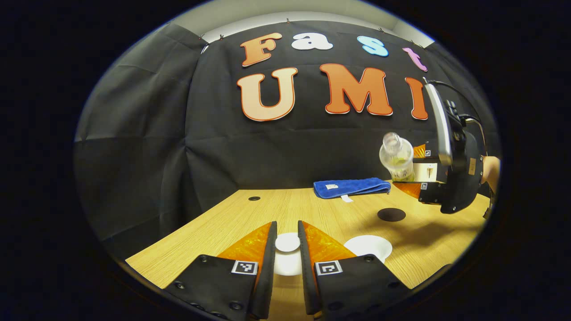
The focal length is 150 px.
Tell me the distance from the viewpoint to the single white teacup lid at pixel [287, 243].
about 10 cm
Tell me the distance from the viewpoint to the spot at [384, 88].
about 49 cm
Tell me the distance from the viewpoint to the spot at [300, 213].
about 47 cm
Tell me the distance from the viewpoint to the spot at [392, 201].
about 42 cm
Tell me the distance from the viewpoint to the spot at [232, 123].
about 65 cm
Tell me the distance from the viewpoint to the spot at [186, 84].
about 53 cm
